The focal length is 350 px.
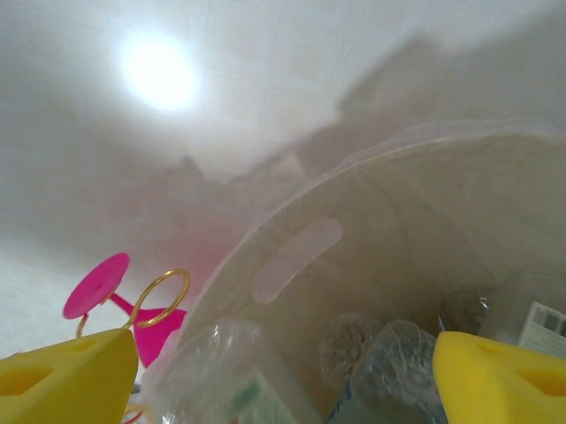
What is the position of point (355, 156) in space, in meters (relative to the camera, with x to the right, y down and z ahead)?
(0.063, -0.051, 0.302)

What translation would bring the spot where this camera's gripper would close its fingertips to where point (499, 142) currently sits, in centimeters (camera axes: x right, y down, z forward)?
(12.3, -7.7, 10.4)

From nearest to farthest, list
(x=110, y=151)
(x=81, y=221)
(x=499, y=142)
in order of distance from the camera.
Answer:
(x=499, y=142), (x=110, y=151), (x=81, y=221)

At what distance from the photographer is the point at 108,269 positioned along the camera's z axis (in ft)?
1.107

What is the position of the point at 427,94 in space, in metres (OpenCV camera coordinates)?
(0.110, -0.092, 0.263)

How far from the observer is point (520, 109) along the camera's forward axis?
26.6 centimetres

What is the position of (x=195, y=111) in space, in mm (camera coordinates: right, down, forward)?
(-71, -84, 284)

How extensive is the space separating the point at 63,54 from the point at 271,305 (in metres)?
0.246

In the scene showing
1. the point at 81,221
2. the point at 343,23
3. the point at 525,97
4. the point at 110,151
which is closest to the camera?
the point at 343,23

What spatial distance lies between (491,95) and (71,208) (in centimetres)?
40.3

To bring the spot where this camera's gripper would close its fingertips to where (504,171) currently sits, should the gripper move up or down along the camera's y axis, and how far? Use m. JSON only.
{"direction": "up", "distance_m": 0.062}

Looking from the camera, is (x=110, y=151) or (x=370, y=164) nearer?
(x=370, y=164)

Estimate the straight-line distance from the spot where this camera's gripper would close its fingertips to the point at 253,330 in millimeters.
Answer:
161

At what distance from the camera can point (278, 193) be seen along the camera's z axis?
1.093 feet

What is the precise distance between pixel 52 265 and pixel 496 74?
508 millimetres

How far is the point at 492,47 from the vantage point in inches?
9.43

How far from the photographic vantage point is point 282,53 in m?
0.250

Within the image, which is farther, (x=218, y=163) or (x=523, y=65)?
(x=218, y=163)

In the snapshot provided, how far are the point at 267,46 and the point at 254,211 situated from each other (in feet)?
0.514

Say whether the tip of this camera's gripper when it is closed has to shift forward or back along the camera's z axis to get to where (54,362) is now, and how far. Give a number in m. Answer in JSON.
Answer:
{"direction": "back", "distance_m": 0.022}

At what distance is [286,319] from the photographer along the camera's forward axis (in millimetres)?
272

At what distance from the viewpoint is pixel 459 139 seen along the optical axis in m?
0.211

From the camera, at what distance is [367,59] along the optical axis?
0.820 ft

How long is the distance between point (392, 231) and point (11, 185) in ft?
1.215

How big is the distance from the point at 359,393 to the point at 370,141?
194 mm

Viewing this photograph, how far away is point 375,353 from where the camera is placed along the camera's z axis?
0.189m

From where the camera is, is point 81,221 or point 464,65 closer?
point 464,65
